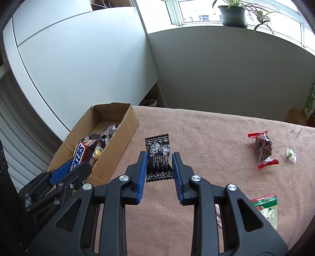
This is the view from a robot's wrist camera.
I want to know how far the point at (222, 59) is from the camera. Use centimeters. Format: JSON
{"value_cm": 51}
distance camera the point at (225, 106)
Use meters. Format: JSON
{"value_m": 0.72}
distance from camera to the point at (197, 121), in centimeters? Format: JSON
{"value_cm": 28}
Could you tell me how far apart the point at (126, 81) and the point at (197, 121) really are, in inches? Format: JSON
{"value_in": 15}
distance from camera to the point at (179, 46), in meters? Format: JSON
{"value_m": 0.56}
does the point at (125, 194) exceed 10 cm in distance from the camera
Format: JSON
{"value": false}
